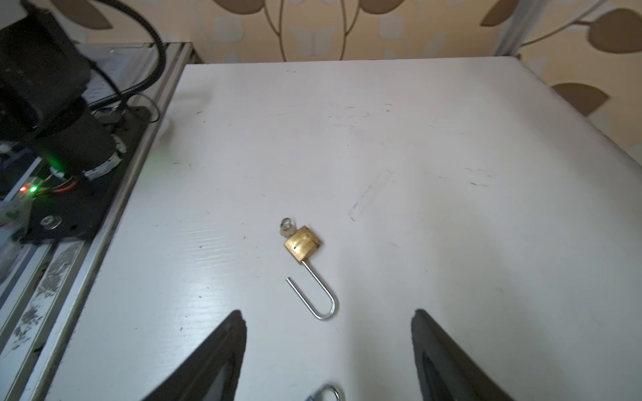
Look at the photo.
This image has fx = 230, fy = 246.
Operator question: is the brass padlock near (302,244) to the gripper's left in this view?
yes
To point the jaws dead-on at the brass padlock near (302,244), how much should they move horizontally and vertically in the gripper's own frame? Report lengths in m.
It's 0.025 m to the left and 0.058 m down.
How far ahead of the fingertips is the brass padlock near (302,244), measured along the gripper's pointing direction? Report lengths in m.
About 0.122 m along the axis.
